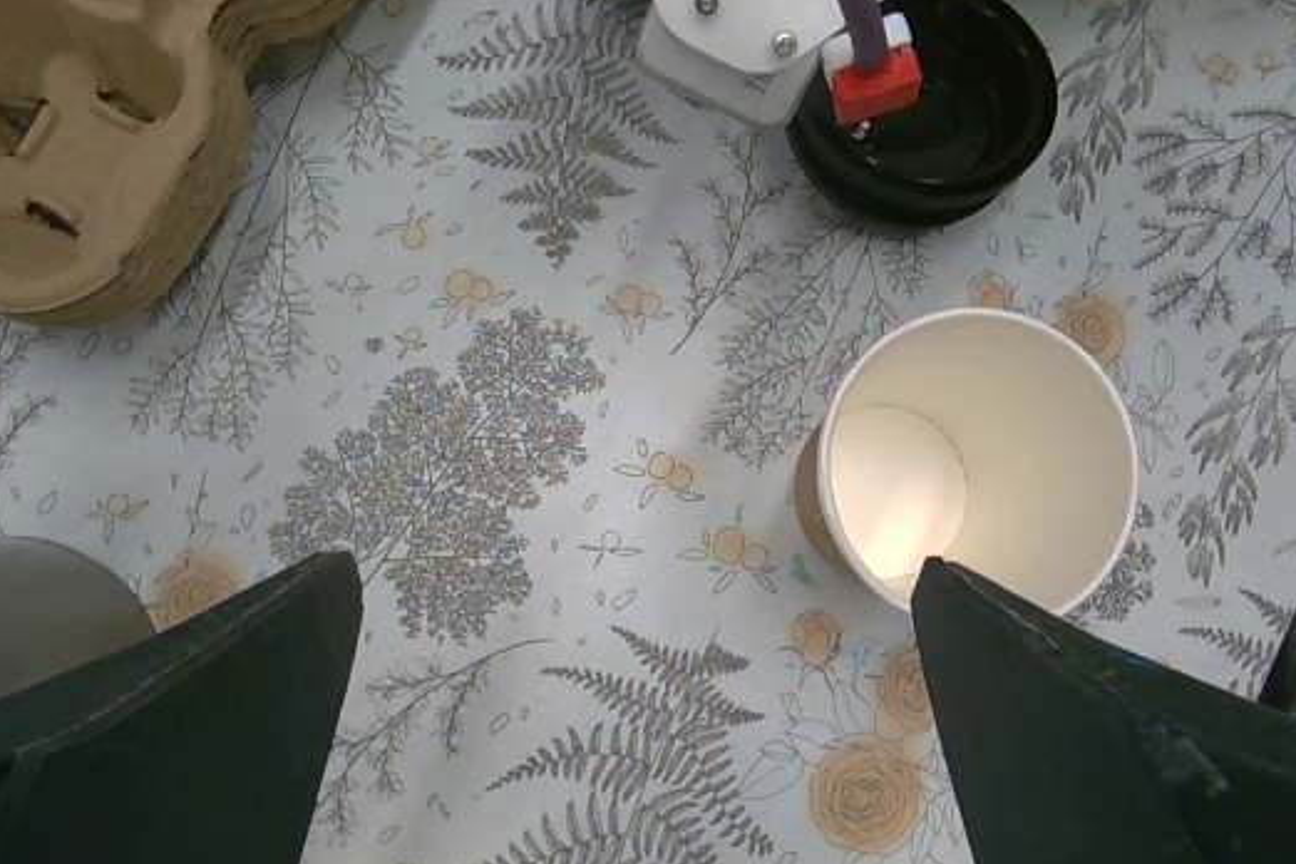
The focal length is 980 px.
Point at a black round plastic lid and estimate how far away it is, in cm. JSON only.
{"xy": [922, 167], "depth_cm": 33.7}
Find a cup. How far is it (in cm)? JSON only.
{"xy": [972, 443], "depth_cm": 33.4}
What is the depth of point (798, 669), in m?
0.340
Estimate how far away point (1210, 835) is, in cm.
7.3
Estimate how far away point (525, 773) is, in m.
0.331
